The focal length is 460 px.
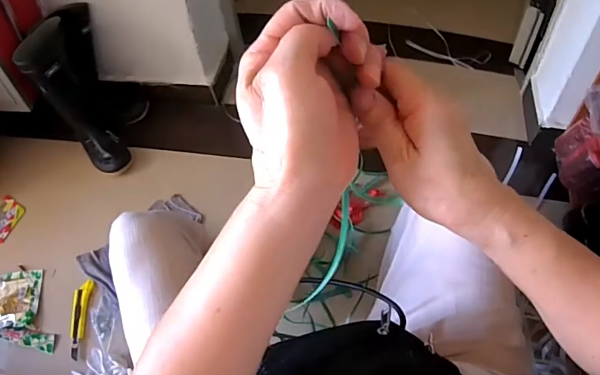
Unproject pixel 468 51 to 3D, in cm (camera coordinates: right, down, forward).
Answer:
(49.7, -40.8, 125.9)

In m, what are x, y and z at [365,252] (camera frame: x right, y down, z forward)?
(0.140, 0.137, 0.961)

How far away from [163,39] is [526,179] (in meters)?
0.958

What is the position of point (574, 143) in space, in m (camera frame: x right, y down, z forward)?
(0.629, -0.107, 0.918)

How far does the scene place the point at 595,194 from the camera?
2.838 ft

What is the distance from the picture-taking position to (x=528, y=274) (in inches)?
10.02

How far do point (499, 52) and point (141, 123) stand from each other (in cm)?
105.2

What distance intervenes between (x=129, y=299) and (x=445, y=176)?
1.273 feet

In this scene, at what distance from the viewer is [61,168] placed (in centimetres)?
112.6

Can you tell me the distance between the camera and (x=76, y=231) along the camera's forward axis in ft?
3.394

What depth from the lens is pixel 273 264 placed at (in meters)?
0.240

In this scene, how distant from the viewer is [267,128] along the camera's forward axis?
0.222 metres

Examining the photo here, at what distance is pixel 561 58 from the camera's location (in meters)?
0.916

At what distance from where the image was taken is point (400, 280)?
557 mm

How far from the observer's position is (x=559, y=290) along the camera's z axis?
25.0cm
